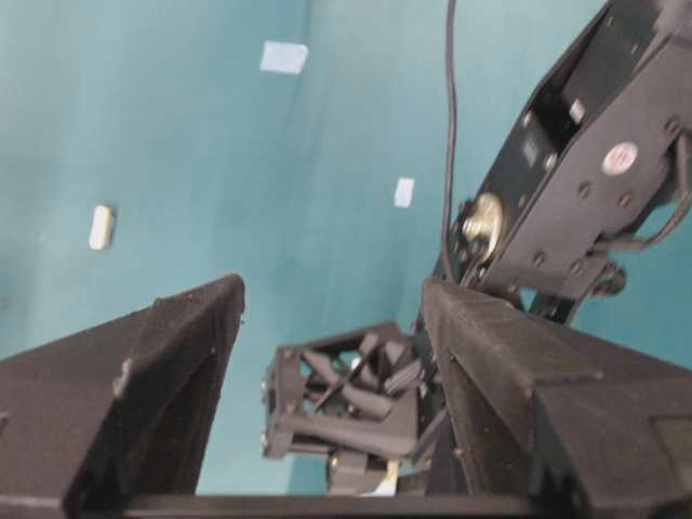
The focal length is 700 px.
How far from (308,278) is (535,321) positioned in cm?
34.1

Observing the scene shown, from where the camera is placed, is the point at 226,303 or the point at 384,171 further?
the point at 384,171

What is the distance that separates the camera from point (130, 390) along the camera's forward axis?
0.320 feet

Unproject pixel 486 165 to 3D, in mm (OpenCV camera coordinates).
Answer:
(97, -69, 472)

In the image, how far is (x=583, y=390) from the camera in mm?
85

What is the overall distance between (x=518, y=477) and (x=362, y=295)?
342mm

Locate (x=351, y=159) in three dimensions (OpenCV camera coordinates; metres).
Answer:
(0.007, -0.071, 0.453)

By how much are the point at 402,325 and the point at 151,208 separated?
0.581ft

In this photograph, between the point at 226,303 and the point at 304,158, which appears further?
the point at 304,158

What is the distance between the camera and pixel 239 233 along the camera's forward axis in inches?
17.33

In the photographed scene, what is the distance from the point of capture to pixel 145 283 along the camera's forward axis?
0.430 metres

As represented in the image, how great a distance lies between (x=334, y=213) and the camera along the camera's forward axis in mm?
452

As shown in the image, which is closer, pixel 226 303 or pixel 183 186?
pixel 226 303

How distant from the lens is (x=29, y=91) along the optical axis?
0.410m

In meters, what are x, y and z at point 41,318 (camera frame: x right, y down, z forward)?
(-0.178, 0.029, 0.418)

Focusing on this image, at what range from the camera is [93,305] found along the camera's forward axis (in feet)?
1.391

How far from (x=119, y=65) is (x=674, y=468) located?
1.339ft

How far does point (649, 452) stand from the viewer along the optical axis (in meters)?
0.078

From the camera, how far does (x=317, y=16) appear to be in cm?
44.3

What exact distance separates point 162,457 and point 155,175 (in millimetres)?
334

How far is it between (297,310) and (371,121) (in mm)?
131
